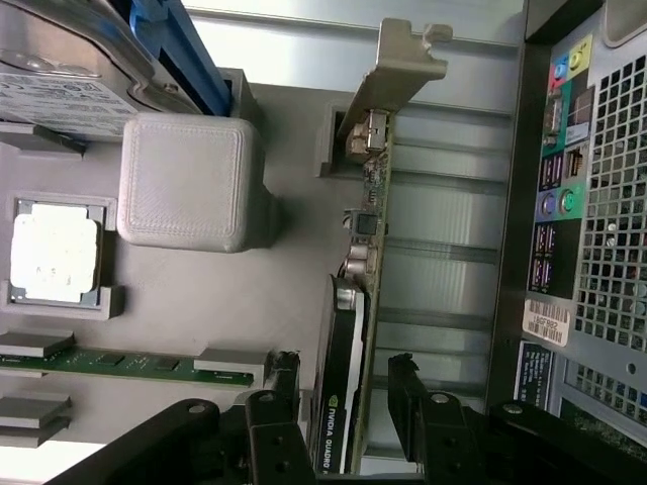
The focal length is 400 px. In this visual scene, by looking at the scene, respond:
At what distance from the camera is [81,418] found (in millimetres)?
232

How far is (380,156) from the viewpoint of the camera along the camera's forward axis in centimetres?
15.7

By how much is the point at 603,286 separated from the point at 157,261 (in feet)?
0.726

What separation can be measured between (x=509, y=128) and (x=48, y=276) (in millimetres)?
272

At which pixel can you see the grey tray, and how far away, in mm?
(203, 323), 230 mm

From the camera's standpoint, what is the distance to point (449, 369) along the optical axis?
0.235 metres

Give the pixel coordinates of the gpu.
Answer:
(366, 216)

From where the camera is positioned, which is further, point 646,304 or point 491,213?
point 491,213

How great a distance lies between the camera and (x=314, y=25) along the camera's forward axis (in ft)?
0.757

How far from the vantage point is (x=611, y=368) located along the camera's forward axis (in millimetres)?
151

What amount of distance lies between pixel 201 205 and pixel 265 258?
0.478ft

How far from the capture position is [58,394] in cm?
23.0

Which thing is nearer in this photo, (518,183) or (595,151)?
(595,151)

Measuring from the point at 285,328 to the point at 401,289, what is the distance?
7.2 centimetres

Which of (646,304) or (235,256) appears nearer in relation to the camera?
(646,304)

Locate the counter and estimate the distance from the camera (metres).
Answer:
(445,244), 0.234 metres

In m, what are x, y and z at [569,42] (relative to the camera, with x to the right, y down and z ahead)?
(0.125, -0.103, 0.199)

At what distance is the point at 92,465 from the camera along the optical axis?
0.075 metres

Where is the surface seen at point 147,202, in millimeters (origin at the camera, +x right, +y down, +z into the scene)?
(-37, -10, 85)

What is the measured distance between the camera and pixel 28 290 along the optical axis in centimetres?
21.3
